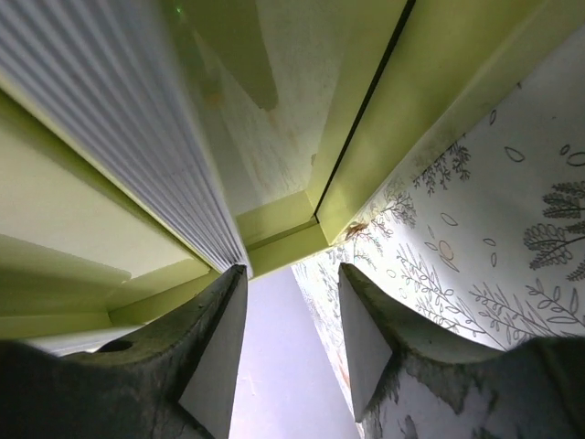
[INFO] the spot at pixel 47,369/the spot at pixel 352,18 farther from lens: The spot at pixel 352,18.
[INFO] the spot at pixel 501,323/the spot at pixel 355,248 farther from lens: The spot at pixel 355,248.
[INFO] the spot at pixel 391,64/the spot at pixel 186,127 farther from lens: The spot at pixel 391,64.
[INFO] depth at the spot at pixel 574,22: 62 mm.
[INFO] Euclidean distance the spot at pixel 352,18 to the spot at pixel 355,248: 180 mm.
